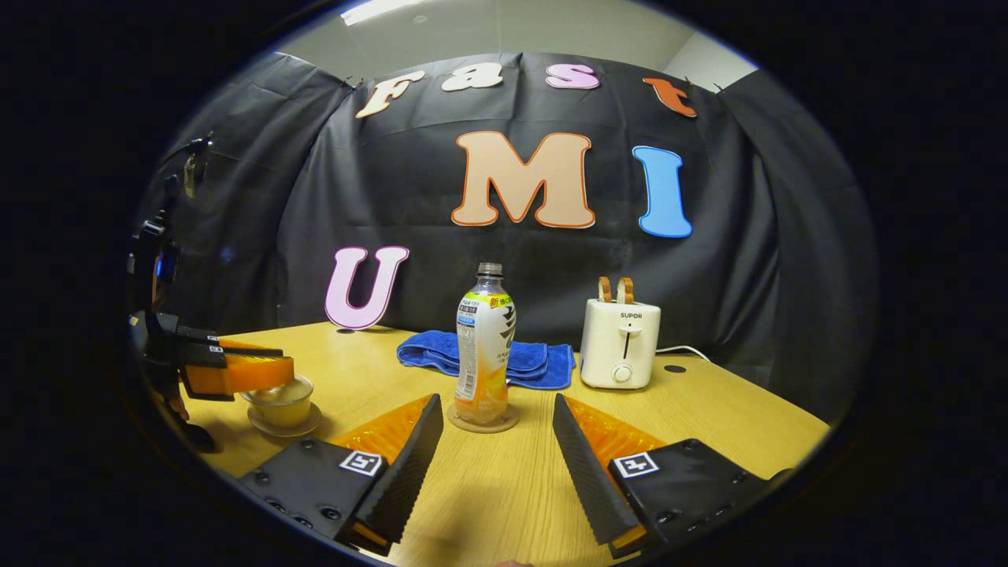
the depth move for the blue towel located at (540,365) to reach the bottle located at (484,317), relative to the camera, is closer
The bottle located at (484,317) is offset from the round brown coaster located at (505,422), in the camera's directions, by 0.8 inches to the left, 6.3 inches up and 1.5 inches back.
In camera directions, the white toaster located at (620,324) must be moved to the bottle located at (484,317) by 8.0 inches to the left, 1.2 inches up and 4.9 inches back.
